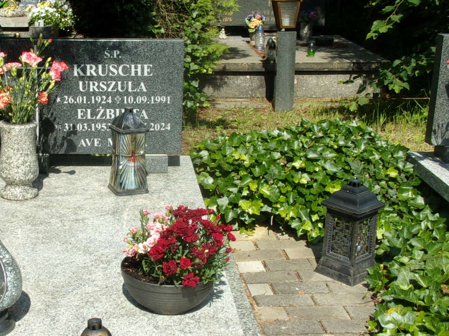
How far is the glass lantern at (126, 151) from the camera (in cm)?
283.7
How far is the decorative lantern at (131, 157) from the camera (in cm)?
283.7
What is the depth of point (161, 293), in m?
2.298
